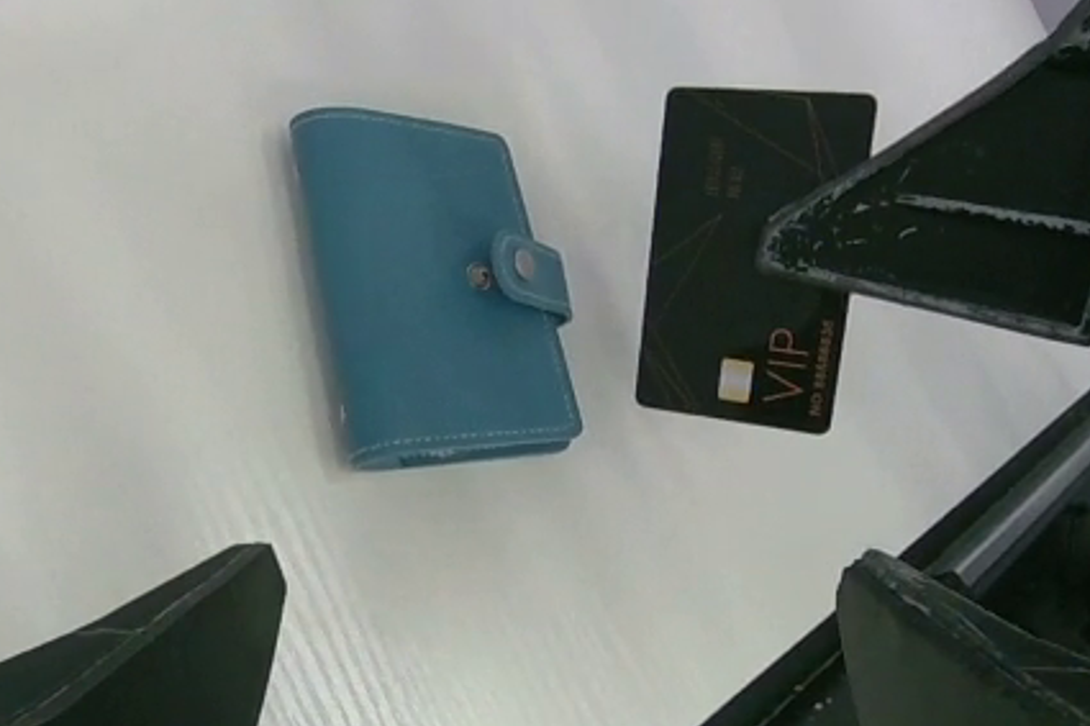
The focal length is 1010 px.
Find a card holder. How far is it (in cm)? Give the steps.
Location: (444, 298)
Edges: (415, 120), (469, 459)
Span in pixels = sqrt((469 - 415)**2 + (459 - 120)**2) = 343 px
Real span ~ 10.6 cm
Depth = focal length * real span / span in pixels = 1010 * 10.6 / 343 = 31.2 cm
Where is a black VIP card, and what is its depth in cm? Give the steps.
Location: (742, 345)
Edges: (736, 419), (773, 93)
Span in pixels = sqrt((773 - 736)**2 + (419 - 93)**2) = 328 px
Real span ~ 8.4 cm
Depth = focal length * real span / span in pixels = 1010 * 8.4 / 328 = 25.9 cm
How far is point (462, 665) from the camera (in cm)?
28.5
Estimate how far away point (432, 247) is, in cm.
29.5
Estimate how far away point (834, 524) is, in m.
0.386
